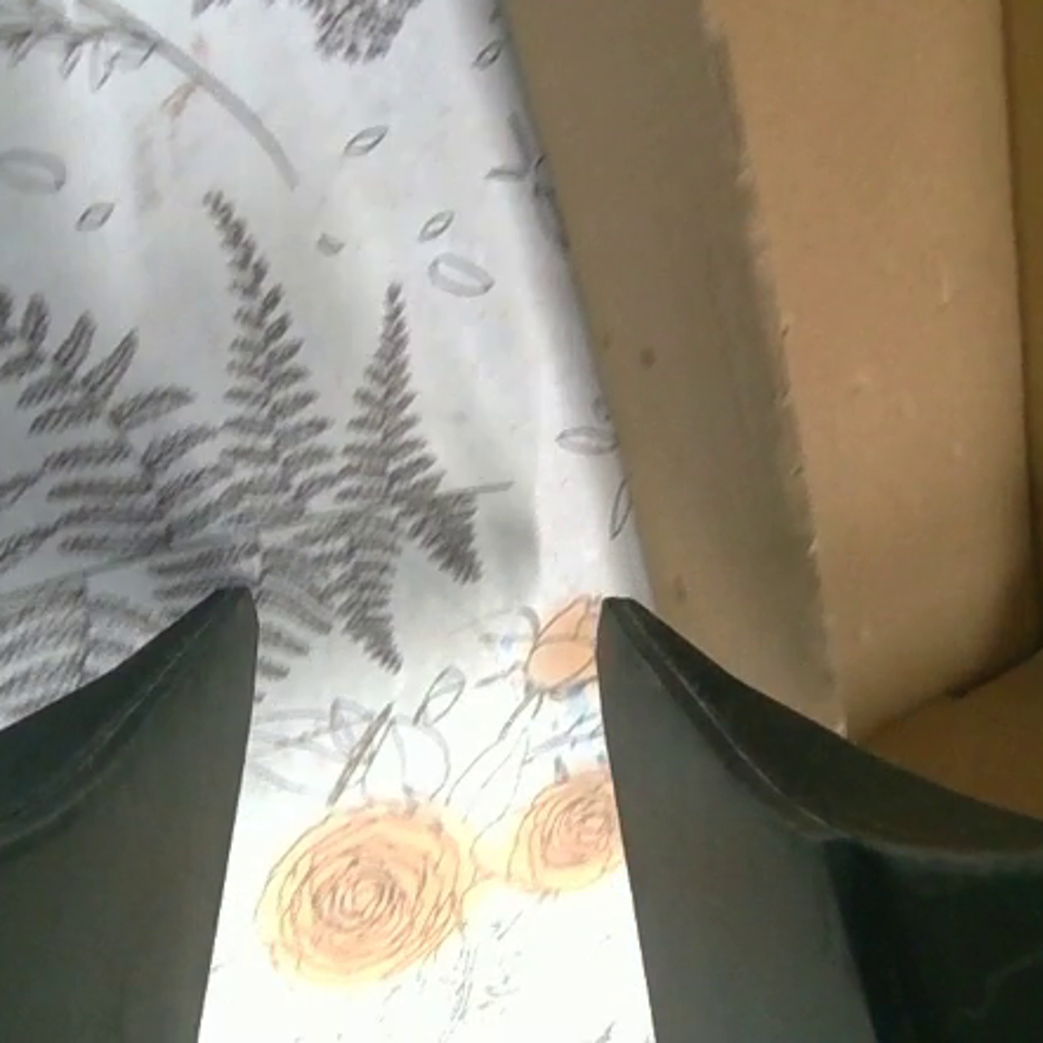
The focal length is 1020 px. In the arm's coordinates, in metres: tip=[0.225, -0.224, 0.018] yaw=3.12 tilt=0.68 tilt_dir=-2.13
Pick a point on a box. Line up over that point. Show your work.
Box: at (994, 164)
Where the gripper would land: (400, 581)
Offset right in the picture ≈ 0.111 m
Offset up in the picture ≈ 0.063 m
Picture right, in the arm's axes = (cos(yaw), sin(yaw)) = (cos(3.12), sin(3.12)) = (-1.000, 0.022)
Picture up, in the arm's axes = (-sin(yaw), cos(yaw)) = (-0.022, -1.000)
Move = offset right × picture right + offset up × picture up = 0.111 × (-1.000, 0.022) + 0.063 × (-0.022, -1.000) = (-0.112, -0.061) m
New position = tip + move = (0.225, -0.224) + (-0.112, -0.061) = (0.113, -0.285) m
Length of the move = √((-0.112)² + (-0.061)²) = 0.128 m
Lined up before the move (within 0.02 m)? 0.128 ≥ 0.02, so no
